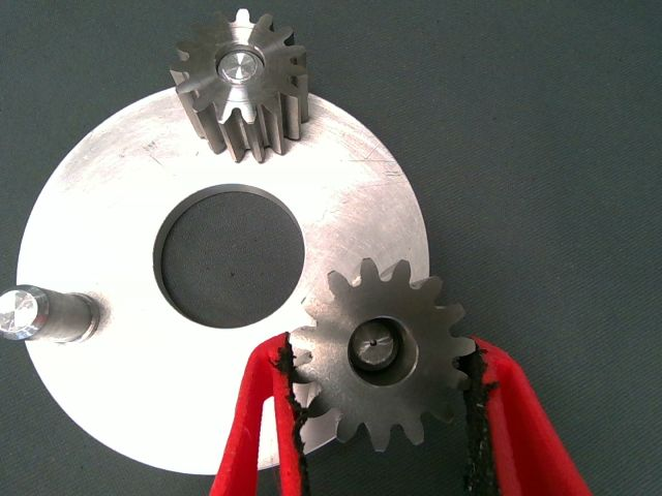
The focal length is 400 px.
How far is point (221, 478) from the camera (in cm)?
6.5
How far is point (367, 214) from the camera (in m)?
0.140
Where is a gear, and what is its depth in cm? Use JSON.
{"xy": [240, 76], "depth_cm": 12.0}
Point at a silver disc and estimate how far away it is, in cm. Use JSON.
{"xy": [150, 386], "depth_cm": 12.1}
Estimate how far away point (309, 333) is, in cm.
8.6
